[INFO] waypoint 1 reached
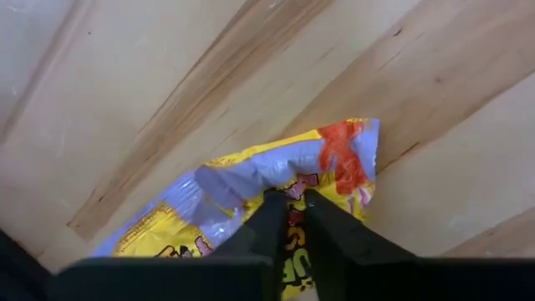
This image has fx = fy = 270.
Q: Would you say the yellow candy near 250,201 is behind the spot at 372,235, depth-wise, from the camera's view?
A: Yes
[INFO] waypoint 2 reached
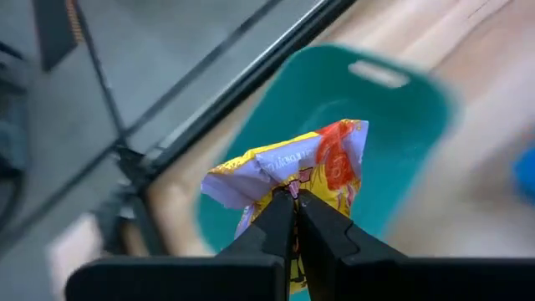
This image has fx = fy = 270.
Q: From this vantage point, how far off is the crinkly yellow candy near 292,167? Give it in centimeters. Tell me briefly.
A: Roughly 10.5 centimeters from the viewpoint.
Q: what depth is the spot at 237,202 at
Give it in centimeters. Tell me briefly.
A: I'd say 11.4 centimeters.
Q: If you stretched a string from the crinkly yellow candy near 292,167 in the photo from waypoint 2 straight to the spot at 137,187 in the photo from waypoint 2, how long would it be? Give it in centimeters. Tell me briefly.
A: roughly 30.5 centimeters
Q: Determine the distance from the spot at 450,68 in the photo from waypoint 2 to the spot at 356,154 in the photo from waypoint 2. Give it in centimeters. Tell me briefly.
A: Approximately 22.4 centimeters.
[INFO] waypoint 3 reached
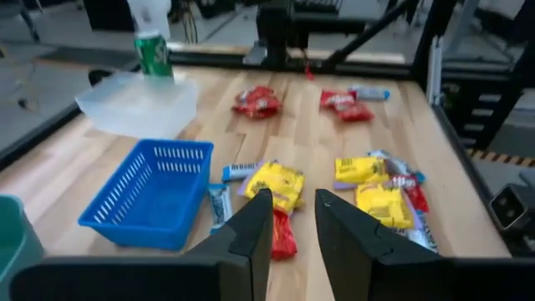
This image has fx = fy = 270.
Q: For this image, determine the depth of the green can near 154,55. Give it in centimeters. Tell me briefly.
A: The depth is 58.1 centimeters.
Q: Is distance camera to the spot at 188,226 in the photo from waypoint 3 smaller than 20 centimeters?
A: No
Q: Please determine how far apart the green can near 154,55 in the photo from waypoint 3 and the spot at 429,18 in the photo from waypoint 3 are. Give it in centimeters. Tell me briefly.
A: 60.1 centimeters or so.
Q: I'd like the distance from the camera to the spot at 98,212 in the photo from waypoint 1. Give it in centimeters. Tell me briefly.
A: Somewhere near 14.9 centimeters.
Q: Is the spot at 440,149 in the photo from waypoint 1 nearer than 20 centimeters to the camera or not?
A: Yes
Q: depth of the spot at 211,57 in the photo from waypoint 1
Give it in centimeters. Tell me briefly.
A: 10.8 centimeters.
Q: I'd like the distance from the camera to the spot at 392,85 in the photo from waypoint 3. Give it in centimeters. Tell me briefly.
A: Roughly 65.3 centimeters from the viewpoint.
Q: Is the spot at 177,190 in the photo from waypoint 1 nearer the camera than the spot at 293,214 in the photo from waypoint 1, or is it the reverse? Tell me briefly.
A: That would be the spot at 293,214 in the photo from waypoint 1.
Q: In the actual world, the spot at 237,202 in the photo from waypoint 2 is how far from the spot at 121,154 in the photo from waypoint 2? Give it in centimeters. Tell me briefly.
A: 32.5 centimeters or so.
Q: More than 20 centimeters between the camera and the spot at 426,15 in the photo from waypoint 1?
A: No
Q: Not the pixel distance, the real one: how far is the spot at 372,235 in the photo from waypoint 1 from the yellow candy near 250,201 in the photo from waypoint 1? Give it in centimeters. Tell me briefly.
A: Best guess: 5.7 centimeters.
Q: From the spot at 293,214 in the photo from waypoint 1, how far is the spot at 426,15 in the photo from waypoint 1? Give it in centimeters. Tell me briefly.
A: It's about 8.2 centimeters.
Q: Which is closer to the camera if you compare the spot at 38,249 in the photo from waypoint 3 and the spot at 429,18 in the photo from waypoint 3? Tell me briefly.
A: The spot at 38,249 in the photo from waypoint 3, by the look of it.
